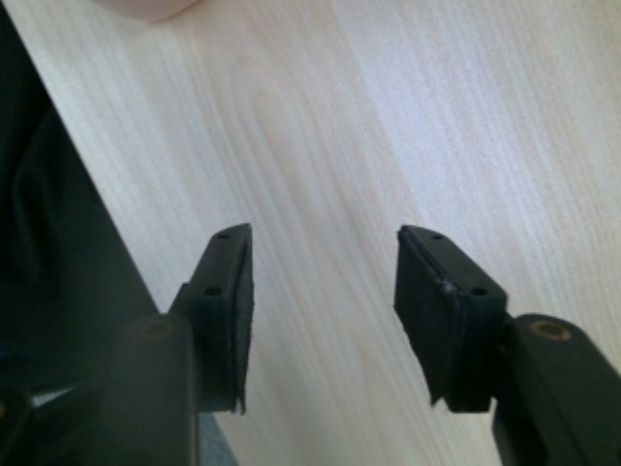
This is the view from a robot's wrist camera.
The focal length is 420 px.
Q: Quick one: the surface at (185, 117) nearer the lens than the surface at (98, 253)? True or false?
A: true
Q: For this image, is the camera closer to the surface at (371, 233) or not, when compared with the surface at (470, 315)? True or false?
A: false
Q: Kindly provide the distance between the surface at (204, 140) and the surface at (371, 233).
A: 7.0 centimetres
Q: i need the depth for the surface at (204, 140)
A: 15.3 centimetres
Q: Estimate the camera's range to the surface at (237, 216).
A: 15.8 centimetres
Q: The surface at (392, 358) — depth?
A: 16.5 centimetres
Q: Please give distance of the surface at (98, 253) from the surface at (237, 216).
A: 11.0 centimetres
